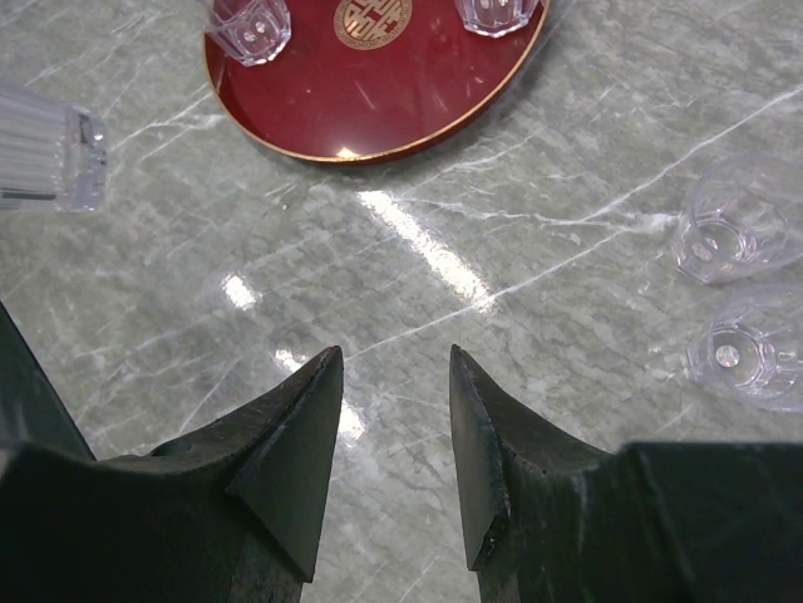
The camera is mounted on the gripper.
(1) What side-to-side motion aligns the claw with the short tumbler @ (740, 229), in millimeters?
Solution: 222 mm to the right.
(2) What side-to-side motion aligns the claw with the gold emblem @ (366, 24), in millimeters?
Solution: 36 mm to the left.
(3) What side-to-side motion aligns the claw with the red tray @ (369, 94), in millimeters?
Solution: 32 mm to the left.
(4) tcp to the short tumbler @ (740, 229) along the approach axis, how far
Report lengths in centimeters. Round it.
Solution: That'd be 16 cm.
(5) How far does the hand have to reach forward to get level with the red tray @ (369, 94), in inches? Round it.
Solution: 12 in forward.
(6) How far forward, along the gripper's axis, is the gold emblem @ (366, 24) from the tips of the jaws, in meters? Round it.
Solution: Approx. 0.37 m.
